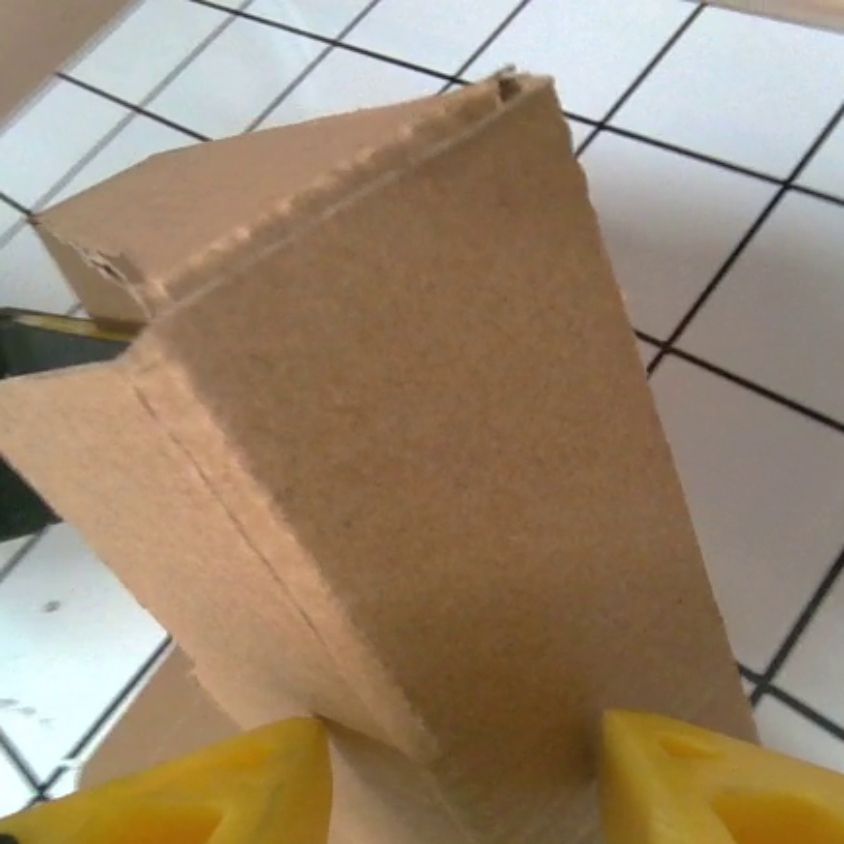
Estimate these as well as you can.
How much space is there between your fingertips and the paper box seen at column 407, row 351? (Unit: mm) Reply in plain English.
The separation between the fingertips and the paper box seen at column 407, row 351 measures 53 mm.
